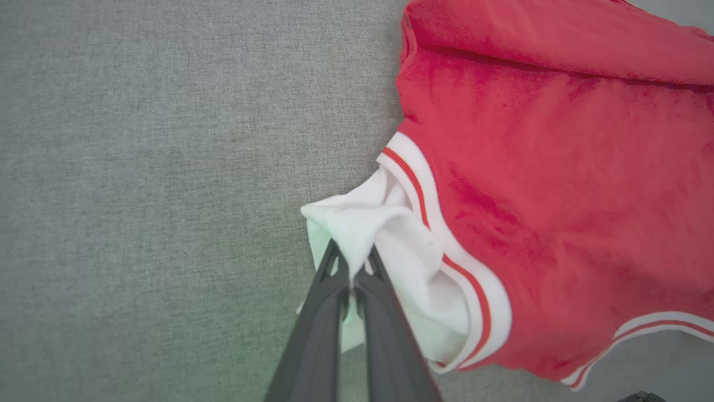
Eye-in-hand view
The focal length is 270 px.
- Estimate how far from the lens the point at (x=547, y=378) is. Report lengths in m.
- 0.137 meters.
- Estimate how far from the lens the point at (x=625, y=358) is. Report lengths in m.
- 0.155 meters.
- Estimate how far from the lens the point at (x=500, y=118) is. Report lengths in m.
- 0.165 meters.
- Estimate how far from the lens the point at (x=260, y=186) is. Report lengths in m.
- 0.132 meters.
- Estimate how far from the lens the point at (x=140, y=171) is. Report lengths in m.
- 0.126 meters.
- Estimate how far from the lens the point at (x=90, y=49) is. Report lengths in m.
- 0.140 meters.
